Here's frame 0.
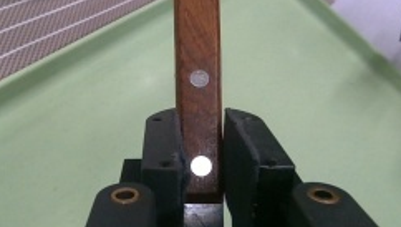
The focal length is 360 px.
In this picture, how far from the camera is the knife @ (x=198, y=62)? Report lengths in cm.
10.4 centimeters.
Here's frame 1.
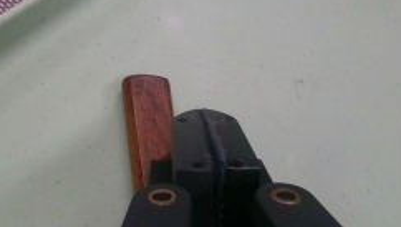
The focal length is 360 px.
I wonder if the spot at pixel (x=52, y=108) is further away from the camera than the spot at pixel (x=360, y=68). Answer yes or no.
No.
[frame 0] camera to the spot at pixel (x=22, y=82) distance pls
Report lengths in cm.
Looks like 15.2 centimeters.
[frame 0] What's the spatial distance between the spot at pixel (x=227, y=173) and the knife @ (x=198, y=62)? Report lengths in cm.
Around 3.3 centimeters.
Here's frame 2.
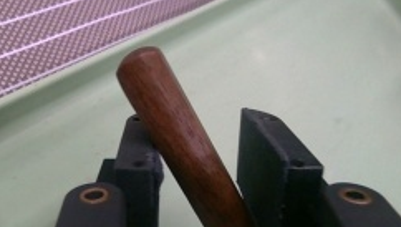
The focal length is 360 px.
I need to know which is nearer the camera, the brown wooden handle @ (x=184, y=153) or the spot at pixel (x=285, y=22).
The nearer one is the brown wooden handle @ (x=184, y=153).
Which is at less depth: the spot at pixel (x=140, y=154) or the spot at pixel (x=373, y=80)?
It's the spot at pixel (x=140, y=154).
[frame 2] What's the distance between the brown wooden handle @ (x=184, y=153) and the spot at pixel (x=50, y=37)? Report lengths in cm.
9.2 centimeters
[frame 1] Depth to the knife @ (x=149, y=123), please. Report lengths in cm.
Approximately 11.0 centimeters.
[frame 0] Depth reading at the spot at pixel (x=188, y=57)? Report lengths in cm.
Approximately 10.4 centimeters.
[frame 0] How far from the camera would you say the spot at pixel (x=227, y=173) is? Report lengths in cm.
I'd estimate 9.4 centimeters.
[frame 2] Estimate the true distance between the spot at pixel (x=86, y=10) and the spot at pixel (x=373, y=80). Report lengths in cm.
They're about 19.6 centimeters apart.
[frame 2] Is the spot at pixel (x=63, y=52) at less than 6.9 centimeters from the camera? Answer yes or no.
No.
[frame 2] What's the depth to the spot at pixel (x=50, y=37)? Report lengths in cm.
Approximately 14.2 centimeters.
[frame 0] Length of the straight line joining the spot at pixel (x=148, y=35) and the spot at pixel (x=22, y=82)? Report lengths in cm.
My estimate is 8.5 centimeters.
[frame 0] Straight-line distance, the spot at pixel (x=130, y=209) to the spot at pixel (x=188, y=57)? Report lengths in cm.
Approximately 5.3 centimeters.
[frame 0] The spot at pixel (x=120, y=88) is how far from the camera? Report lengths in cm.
About 18.6 centimeters.
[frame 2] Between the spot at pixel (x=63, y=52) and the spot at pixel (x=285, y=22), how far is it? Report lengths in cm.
Around 14.2 centimeters.
